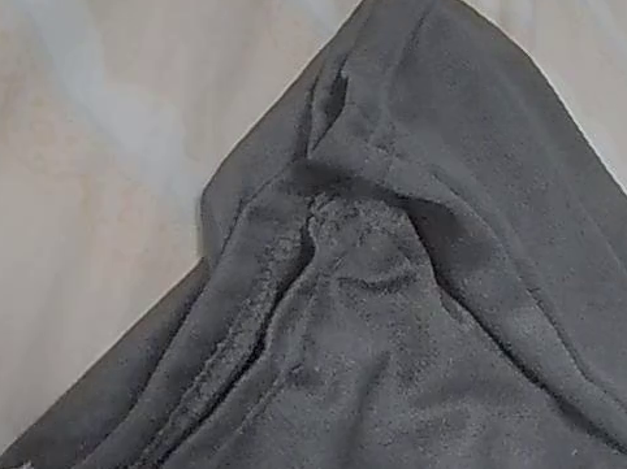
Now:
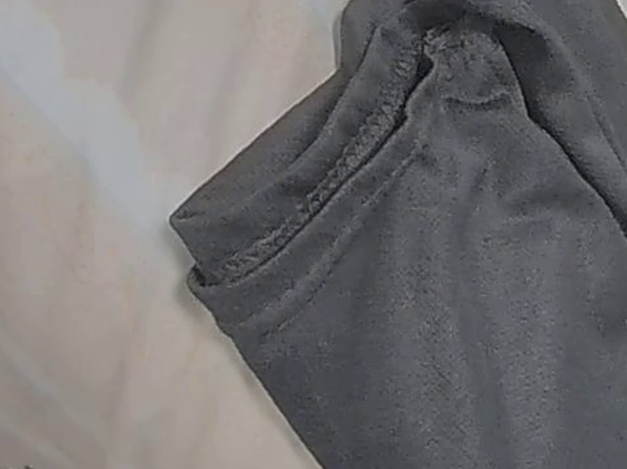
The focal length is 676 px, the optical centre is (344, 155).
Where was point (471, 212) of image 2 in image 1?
[365, 416]
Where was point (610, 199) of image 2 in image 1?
[541, 375]
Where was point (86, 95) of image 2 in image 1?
out of view
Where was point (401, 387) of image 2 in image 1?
out of view
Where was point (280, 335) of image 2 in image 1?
out of view
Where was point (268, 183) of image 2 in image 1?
[96, 431]
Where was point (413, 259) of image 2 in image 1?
out of view
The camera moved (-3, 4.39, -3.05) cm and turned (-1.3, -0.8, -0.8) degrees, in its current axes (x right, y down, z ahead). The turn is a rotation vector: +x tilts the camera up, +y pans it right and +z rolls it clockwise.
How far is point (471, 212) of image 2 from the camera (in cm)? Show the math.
Match in image 1: (365, 416)
Lens distortion: too large to triangulate
Depth ≈ 18.4 cm
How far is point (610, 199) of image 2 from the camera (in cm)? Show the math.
Match in image 1: (541, 375)
Lens distortion: too large to triangulate
Depth ≈ 21.2 cm
